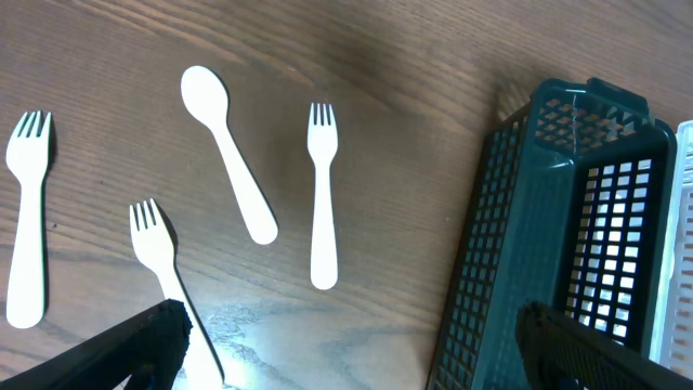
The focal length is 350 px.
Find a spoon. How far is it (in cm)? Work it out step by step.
Position in the image: (203, 91)
Edges: (190, 67), (275, 238)
Size in pixels = sqrt((275 - 190)^2 + (238 - 67)^2) = 191 px
Actual size ≈ 16.0 cm
Distance = focal length * actual size / size in pixels = 350 * 16.0 / 191 = 29.3 cm
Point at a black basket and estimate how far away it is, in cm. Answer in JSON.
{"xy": [561, 245], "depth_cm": 33.7}
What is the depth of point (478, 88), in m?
0.342
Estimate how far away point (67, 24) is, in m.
0.280
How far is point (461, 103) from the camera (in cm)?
33.7
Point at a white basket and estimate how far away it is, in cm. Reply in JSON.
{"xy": [672, 335], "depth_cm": 33.7}
